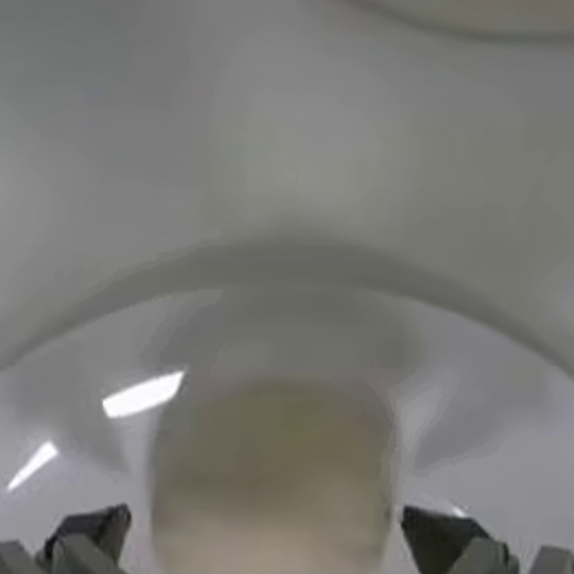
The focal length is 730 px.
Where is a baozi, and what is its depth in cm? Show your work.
Position in the image: (266, 478)
Opposite edges: (150, 483), (397, 483)
Apparent span = 397 − 150 = 247 px
Real span ≈ 8.7 cm
Distance from the camera = focal length × real span ÷ apparent span = 730 × 8.7 ÷ 247 = 25.7 cm
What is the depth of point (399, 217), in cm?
27.6
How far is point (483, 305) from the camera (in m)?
0.273
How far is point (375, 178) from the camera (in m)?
0.278
